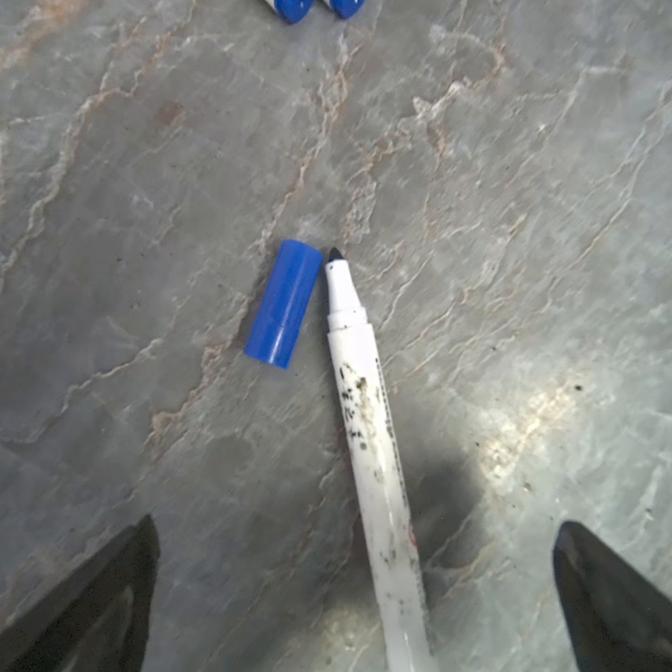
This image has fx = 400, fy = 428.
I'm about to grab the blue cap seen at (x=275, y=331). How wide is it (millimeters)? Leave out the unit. 13
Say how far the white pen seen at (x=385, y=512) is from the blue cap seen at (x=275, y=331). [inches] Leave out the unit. 2.2
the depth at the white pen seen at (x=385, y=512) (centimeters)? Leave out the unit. 10.8
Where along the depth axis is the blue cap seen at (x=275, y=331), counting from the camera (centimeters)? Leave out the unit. 11.2
